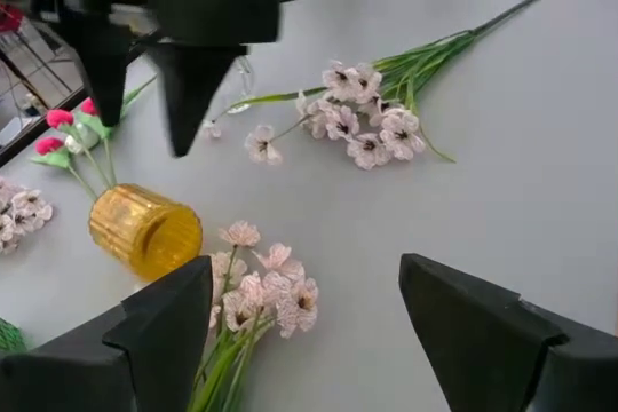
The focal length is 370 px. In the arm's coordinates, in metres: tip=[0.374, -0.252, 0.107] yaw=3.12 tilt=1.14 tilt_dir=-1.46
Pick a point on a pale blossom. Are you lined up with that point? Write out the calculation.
Pale blossom: at (262, 152)
Where the gripper would land if lowered vertically: (355, 396)
Gap right in the image ≈ -0.044 m
Gap up in the image ≈ 0.192 m
Image right, in the arm's axes = (cos(yaw), sin(yaw)) = (cos(3.12), sin(3.12)) = (-1.000, 0.022)
Image up, in the arm's axes = (-sin(yaw), cos(yaw)) = (-0.022, -1.000)
Move = gap right × image right + gap up × image up = -0.044 × (-1.000, 0.022) + 0.192 × (-0.022, -1.000) = (0.040, -0.193) m
Target = tip + move = (0.374, -0.252) + (0.040, -0.193) = (0.414, -0.445) m
Distance to move = √(0.040² + (-0.193)²) = 0.197 m
Lined up (within 0.02 m)? 0.197 ≥ 0.02, so no
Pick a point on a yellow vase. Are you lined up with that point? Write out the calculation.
Yellow vase: at (145, 229)
Where the gripper would land if lowered vertically: (355, 396)
Gap right in the image ≈ -0.119 m
Gap up in the image ≈ 0.104 m
Image right, in the arm's axes = (cos(yaw), sin(yaw)) = (cos(3.12), sin(3.12)) = (-1.000, 0.022)
Image up, in the arm's axes = (-sin(yaw), cos(yaw)) = (-0.022, -1.000)
Move = gap right × image right + gap up × image up = -0.119 × (-1.000, 0.022) + 0.104 × (-0.022, -1.000) = (0.117, -0.107) m
Target = tip + move = (0.374, -0.252) + (0.117, -0.107) = (0.491, -0.359) m
Distance to move = √(0.117² + (-0.107)²) = 0.159 m
Lined up (within 0.02 m)? 0.159 ≥ 0.02, so no
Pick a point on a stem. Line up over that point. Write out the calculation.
Stem: at (85, 184)
Where the gripper would land if lowered vertically: (355, 396)
Gap right in the image ≈ -0.274 m
Gap up in the image ≈ 0.261 m
Image right, in the arm's axes = (cos(yaw), sin(yaw)) = (cos(3.12), sin(3.12)) = (-1.000, 0.022)
Image up, in the arm's axes = (-sin(yaw), cos(yaw)) = (-0.022, -1.000)
Move = gap right × image right + gap up × image up = -0.274 × (-1.000, 0.022) + 0.261 × (-0.022, -1.000) = (0.268, -0.267) m
Target = tip + move = (0.374, -0.252) + (0.268, -0.267) = (0.642, -0.519) m
Distance to move = √(0.268² + (-0.267)²) = 0.378 m
Lined up already (within 0.02 m)? 0.378 ≥ 0.02, so no
